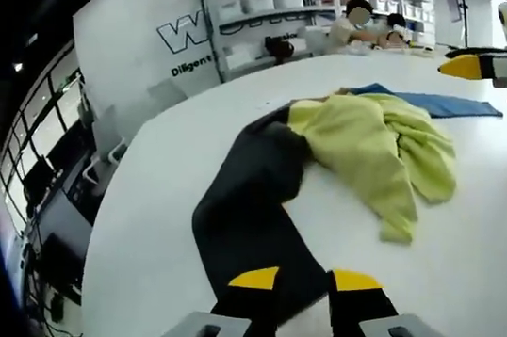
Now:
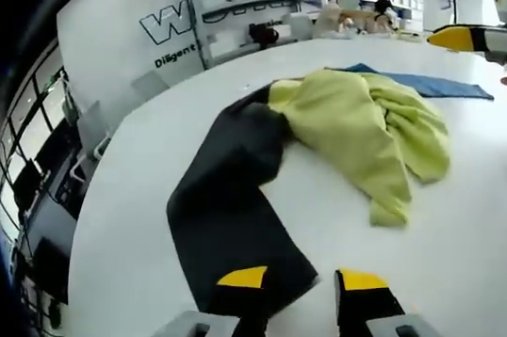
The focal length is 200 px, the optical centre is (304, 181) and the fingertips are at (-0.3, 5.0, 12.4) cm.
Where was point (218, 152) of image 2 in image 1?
[241, 170]
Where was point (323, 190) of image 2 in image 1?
[339, 209]
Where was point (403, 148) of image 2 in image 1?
[413, 170]
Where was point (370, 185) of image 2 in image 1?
[381, 206]
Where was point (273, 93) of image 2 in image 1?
[293, 114]
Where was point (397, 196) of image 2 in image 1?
[405, 216]
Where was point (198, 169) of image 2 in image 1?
[222, 186]
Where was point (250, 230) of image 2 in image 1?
[272, 243]
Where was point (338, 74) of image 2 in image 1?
[355, 100]
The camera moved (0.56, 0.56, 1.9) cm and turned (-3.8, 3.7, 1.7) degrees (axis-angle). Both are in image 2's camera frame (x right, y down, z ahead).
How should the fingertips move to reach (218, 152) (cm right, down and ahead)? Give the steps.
Match in image 1: (241, 170)
Lens distortion: small
Without the rotation = (241, 170) rotated by (3.8, -3.7, -1.7) degrees = (226, 158)
Disparity in x = 226 − 218 = 8 px, too small to triangulate
Depth ≈ 21.7 cm
Right of the camera ≈ -10.1 cm
Down from the camera ≈ -3.5 cm
From the fingertips = (right, down, depth) − fingertips = (-10.1, -3.5, 21.7) − (-0.3, 5.0, 12.4) = (-9.8, -8.5, 9.3) cm
Between the fingers? no
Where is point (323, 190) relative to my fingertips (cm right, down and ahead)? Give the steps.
Match in image 1: (339, 209)
Lens distortion: small
Without the rotation = (339, 209) rotated by (3.8, -3.7, -1.7) degrees = (326, 195)
Disparity in y = 195 − 190 = 5 px, too small to triangulate
Depth ≈ 17.5 cm
Right of the camera = (x − centre x) × depth / focal length = (323 − 304) × 17.5 / 200 = 1.7 cm
Down from the camera = (y − centre y) × depth / focal length = (190 − 181) × 17.5 / 200 = 0.8 cm
From the fingertips = (right, down, depth) − fingertips = (1.7, 0.8, 17.5) − (-0.3, 5.0, 12.4) = (2.0, -4.2, 5.1) cm
Between the fingers? no
